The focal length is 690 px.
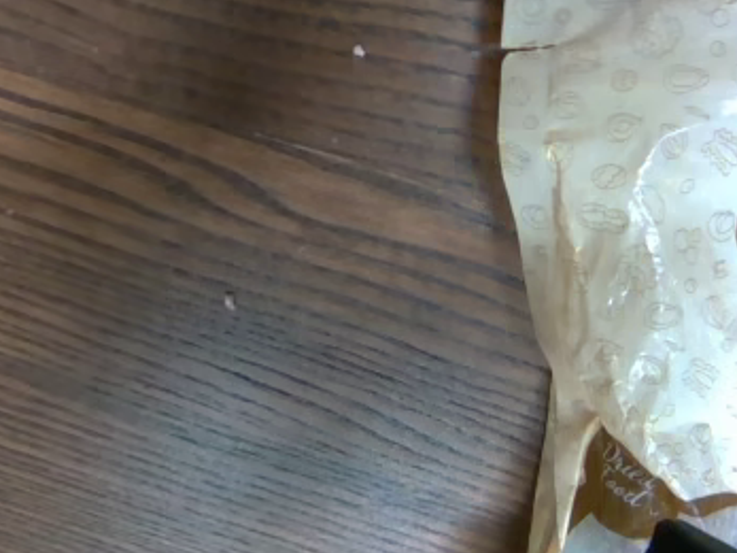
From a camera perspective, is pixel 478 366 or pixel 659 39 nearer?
pixel 659 39

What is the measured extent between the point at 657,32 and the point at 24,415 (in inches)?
6.67

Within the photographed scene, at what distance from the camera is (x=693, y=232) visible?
0.408ft

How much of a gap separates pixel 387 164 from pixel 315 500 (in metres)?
0.089

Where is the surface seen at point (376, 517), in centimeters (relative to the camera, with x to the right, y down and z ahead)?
(0.2, 6.3, 17.8)

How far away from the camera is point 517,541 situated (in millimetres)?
178

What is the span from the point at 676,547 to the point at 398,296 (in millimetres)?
81

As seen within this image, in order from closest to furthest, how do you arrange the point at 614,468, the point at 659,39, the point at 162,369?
the point at 659,39, the point at 614,468, the point at 162,369

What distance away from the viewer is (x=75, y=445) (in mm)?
177

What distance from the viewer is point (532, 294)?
15.5cm

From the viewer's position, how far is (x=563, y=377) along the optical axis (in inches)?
6.15

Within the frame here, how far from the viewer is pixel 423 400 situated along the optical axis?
6.56 inches

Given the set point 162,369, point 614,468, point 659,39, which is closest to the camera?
point 659,39

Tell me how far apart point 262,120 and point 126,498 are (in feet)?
0.359

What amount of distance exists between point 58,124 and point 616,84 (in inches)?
4.53

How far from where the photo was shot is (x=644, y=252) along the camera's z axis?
0.128 metres

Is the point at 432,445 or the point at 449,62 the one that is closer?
the point at 449,62

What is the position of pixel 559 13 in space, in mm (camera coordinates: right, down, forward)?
(35, -48, 133)

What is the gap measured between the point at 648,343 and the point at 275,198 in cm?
8.1

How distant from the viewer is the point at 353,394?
16.7cm

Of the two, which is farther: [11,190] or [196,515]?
[196,515]

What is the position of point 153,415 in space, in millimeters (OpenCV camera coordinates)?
(-56, 36, 173)

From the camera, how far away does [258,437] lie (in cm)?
17.3
